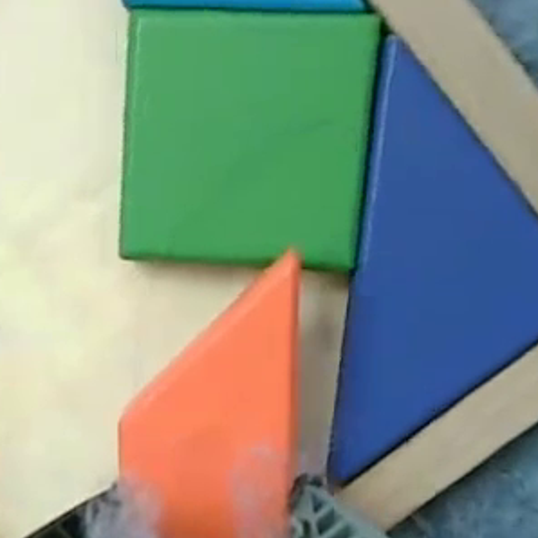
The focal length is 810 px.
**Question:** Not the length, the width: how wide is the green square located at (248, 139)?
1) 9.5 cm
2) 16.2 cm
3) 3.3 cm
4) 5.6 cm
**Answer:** 3

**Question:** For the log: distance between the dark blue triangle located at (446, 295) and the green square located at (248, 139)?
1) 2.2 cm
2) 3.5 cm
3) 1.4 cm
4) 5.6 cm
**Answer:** 2

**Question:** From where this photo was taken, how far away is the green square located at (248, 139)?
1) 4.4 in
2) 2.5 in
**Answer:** 1

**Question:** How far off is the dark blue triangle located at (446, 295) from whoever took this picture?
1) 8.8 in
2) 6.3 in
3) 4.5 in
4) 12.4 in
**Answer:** 3

